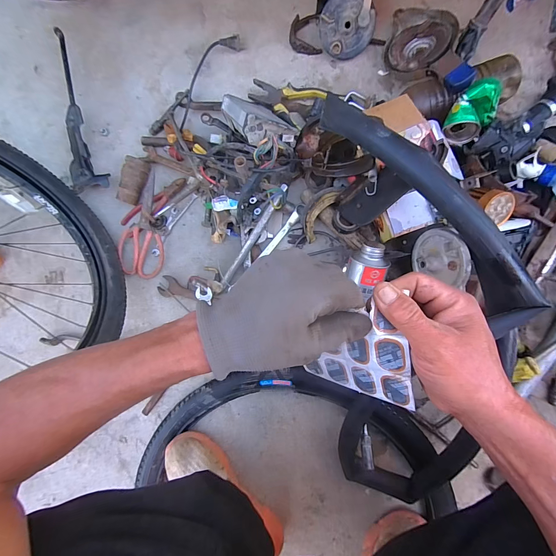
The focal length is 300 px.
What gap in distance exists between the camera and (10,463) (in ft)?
0.694

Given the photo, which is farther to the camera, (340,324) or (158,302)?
(158,302)

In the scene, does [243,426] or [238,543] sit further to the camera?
[243,426]

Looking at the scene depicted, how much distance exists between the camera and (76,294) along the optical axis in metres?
0.609

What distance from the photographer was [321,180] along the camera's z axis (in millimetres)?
552

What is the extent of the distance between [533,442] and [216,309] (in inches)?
9.62

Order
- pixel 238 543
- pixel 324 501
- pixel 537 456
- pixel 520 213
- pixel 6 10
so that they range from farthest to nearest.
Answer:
pixel 6 10, pixel 324 501, pixel 520 213, pixel 238 543, pixel 537 456

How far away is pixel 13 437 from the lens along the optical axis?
212mm

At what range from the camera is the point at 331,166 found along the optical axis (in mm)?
498

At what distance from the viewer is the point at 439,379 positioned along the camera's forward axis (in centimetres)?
21.5

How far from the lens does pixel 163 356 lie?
22.9 cm

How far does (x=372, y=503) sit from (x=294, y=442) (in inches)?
7.21

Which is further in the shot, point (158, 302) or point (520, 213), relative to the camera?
point (158, 302)

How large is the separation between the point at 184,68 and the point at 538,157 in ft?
2.154

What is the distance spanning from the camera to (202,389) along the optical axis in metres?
0.553

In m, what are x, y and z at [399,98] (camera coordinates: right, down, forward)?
(0.202, -0.299, 0.493)

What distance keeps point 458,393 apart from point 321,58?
2.058ft

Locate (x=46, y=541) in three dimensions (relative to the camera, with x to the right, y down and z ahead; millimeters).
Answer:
(-159, 181, 202)

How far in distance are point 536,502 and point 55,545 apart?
34.5cm

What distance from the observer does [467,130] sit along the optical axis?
1.568 feet

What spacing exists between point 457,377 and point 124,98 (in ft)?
2.441

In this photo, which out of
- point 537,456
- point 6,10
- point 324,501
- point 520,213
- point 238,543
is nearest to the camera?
point 537,456

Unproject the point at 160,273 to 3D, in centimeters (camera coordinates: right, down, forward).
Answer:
(-23.4, -0.9, 58.8)
